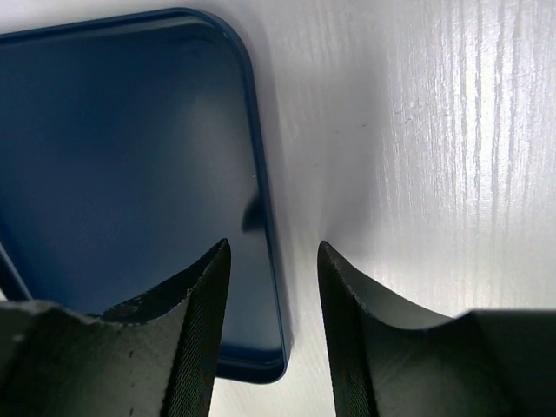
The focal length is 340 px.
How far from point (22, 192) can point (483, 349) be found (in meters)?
0.224

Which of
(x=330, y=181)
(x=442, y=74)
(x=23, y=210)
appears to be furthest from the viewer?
(x=23, y=210)

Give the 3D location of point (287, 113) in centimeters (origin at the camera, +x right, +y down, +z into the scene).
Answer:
(0.3, -3.6, 12.9)

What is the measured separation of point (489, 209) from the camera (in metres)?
0.126

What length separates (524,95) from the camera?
0.350ft

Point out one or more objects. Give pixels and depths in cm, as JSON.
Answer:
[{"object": "navy lid", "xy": [130, 174], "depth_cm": 16.1}]

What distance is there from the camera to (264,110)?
0.131m

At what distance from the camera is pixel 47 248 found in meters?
0.203

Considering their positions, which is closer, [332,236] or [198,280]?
[198,280]

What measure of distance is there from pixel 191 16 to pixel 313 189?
0.079 meters

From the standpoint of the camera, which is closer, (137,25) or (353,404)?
(353,404)

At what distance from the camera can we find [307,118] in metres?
0.128

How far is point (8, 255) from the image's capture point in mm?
214

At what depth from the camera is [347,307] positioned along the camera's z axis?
0.089 m

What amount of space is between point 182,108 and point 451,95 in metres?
0.100

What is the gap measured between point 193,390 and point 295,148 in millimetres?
90

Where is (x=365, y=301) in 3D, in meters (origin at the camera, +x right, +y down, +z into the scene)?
(0.021, 0.023, 0.082)

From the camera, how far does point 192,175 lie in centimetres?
15.2
